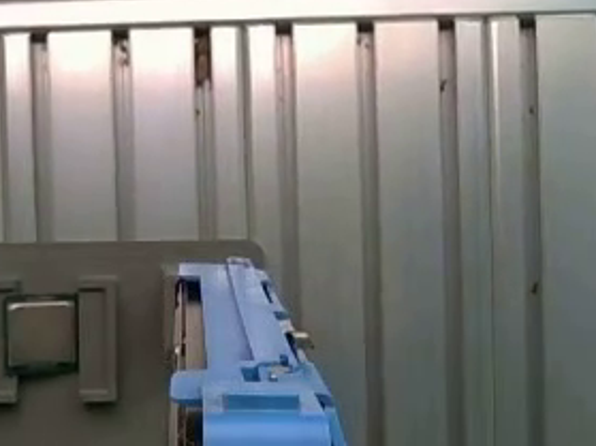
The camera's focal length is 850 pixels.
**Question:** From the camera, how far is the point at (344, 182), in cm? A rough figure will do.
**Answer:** 42 centimetres

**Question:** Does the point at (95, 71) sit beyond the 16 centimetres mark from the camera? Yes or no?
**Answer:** Yes

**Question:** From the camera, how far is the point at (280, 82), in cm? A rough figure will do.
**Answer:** 42 centimetres

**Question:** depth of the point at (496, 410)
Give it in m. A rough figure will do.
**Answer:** 0.43 metres

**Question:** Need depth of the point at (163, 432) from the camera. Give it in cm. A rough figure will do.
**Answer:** 40 centimetres

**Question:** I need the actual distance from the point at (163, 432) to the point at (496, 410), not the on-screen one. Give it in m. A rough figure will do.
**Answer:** 0.17 metres

